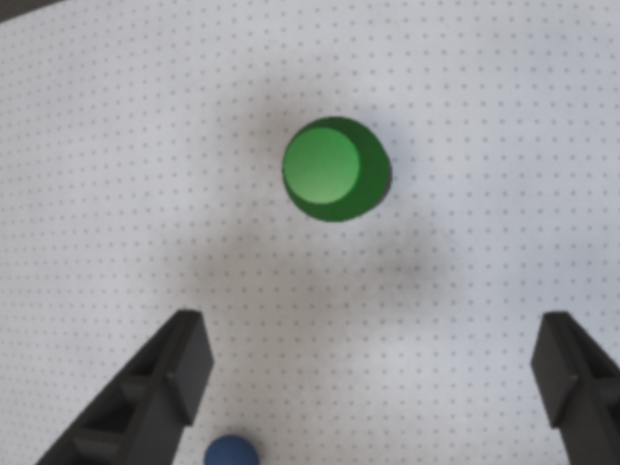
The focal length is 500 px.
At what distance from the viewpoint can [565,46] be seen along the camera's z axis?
0.272 metres

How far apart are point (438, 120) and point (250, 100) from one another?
120 millimetres

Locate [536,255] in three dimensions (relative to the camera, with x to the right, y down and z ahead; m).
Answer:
(0.140, 0.013, 0.287)

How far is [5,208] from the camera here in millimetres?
362

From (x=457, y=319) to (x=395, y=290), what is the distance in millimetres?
44

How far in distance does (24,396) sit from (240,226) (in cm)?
26.0

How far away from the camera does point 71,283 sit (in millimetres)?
353

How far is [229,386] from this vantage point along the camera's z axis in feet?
1.096

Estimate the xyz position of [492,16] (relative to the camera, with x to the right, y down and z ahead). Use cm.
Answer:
(11.2, -13.8, 28.0)

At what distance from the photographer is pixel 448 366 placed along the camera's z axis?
0.303 meters

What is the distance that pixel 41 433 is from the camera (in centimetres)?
37.7

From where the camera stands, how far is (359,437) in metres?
0.319

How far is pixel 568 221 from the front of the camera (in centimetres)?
28.1
